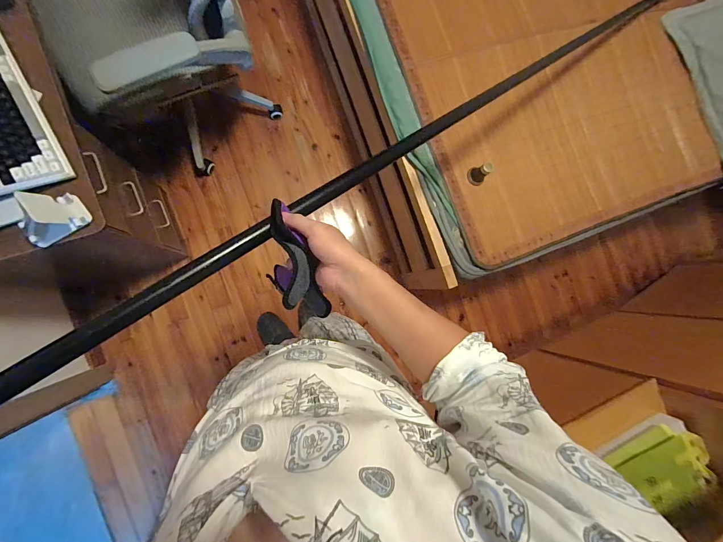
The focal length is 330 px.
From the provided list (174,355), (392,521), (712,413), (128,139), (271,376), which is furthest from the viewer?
(174,355)

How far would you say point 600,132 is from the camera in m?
1.222

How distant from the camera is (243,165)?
139.4 cm

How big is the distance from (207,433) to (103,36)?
1328mm

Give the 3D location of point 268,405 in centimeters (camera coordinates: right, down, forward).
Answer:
(-9.6, 13.9, 33.8)

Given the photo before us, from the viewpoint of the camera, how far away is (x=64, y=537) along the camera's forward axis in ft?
3.873

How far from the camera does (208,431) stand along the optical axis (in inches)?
13.81

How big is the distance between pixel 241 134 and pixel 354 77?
53.6 cm

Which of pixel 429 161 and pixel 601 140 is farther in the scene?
pixel 601 140

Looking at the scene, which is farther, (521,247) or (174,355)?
(174,355)

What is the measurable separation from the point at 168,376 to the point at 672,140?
218.9 centimetres

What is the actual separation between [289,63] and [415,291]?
1186 mm

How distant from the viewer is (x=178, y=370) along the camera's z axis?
4.350 ft

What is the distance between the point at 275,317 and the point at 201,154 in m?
0.718

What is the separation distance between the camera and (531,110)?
1233mm

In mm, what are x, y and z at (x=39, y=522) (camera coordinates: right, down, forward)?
(-1135, 886, 1149)

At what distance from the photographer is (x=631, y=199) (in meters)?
1.199

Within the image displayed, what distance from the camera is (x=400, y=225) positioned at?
134.3cm

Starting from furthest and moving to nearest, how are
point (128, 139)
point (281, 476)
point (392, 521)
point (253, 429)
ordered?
point (128, 139) > point (253, 429) > point (281, 476) > point (392, 521)

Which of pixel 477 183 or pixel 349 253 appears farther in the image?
pixel 477 183

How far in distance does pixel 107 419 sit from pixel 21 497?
319 mm

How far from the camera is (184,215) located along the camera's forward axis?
52.23 inches

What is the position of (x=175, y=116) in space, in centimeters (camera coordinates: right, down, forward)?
(-71.8, -59.7, 126.1)
